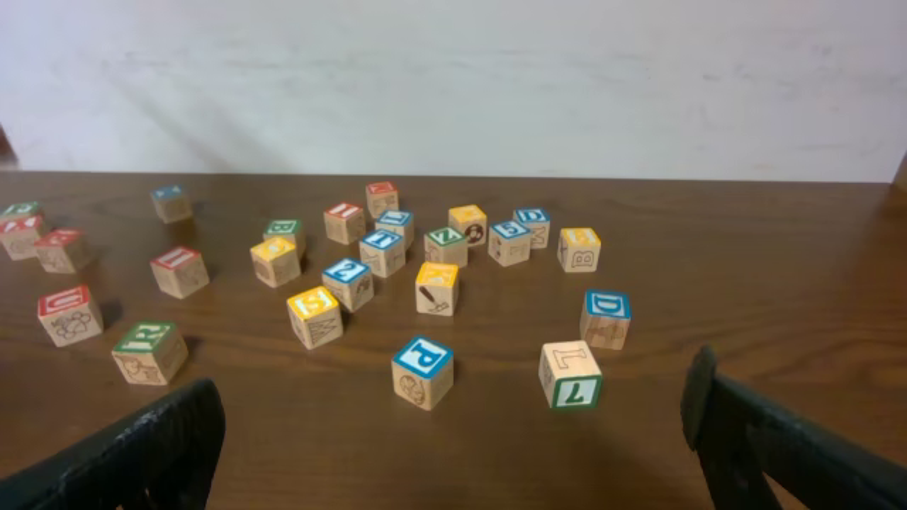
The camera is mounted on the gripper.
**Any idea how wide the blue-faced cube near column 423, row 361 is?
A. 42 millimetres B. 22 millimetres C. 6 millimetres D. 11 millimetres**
A. 42 millimetres

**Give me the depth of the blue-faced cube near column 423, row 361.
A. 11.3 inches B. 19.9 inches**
A. 11.3 inches

